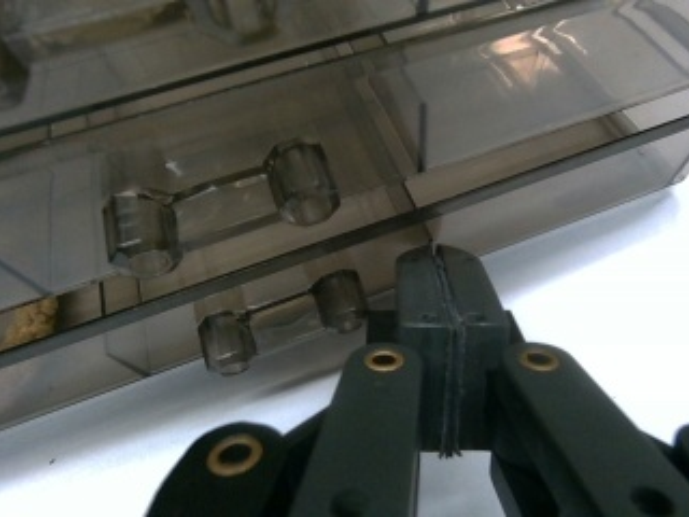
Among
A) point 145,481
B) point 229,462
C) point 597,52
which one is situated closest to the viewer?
point 229,462

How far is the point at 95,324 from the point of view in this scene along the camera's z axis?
8.1 cm

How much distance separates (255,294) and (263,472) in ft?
0.125

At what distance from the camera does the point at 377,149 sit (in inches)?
3.20

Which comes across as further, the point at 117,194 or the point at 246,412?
the point at 246,412

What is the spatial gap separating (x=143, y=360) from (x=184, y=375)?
27mm

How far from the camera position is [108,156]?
0.066 meters

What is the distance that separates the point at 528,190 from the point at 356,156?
3.7 centimetres

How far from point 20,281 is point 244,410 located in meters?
0.054

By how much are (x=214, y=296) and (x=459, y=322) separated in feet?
0.140

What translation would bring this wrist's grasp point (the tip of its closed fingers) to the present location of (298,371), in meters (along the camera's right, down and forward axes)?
(-0.031, 0.020, 0.003)

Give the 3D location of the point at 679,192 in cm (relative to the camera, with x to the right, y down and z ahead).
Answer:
(9.7, -1.9, 12.6)

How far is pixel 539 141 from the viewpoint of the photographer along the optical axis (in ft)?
0.309

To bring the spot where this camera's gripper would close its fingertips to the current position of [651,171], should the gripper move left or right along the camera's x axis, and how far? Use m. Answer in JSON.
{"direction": "right", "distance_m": 0.050}

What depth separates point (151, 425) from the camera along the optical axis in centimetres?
11.3

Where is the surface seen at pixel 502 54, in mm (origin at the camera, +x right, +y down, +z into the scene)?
(25, -33, 73)

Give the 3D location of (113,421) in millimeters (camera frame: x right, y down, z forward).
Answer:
(-54, 38, 115)

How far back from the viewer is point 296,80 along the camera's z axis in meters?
0.066

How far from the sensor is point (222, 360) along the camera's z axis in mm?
85

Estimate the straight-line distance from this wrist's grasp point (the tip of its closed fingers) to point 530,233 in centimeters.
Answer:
3.5

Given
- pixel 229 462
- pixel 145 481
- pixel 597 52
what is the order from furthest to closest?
pixel 145 481
pixel 597 52
pixel 229 462

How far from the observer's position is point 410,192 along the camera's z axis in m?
0.088

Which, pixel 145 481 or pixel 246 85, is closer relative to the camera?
pixel 246 85

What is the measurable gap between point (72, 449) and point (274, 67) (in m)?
0.100

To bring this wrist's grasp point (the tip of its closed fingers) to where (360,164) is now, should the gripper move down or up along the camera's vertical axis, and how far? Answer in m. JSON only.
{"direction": "up", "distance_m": 0.024}

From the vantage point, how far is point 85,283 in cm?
7.9

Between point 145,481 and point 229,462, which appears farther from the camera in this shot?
point 145,481
